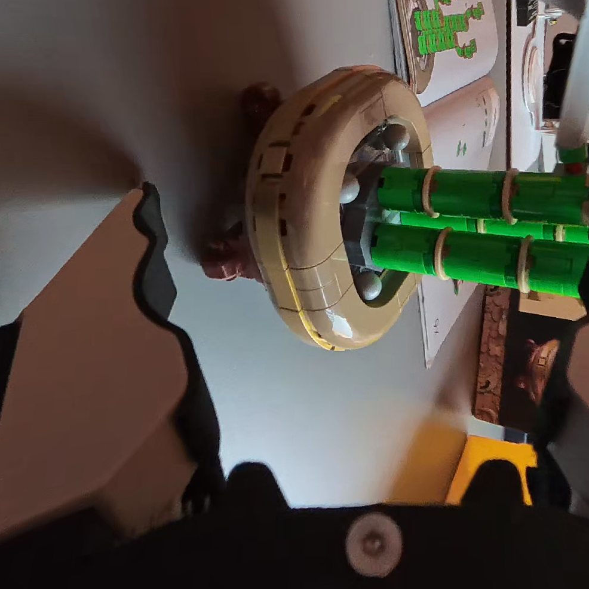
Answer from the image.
Between the point at <19, 168> and the point at <385, 416>, which is further from where the shot was taken?
Answer:
the point at <385, 416>
Could you estimate how far the point at <206, 248> is from the camera?
Answer:
17.8 cm
So how far away from us is the point at <554, 532> in this picture?
Answer:
5.2 cm
Which is the far one, the point at <244, 564> or the point at <252, 230>?
Answer:
the point at <252, 230>
Check whether the distance from the camera to the point at <34, 213> is below 26 cm. Write 1 for yes and 0 for no.
Answer:
1
